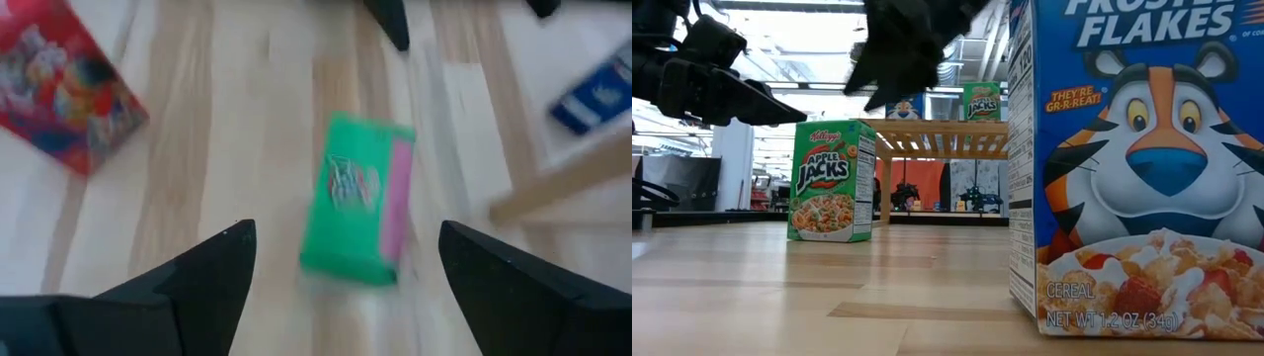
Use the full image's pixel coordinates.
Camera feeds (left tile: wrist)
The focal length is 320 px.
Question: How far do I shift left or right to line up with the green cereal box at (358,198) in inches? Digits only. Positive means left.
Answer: -0.3

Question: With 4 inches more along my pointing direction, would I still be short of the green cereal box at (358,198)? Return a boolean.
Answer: False

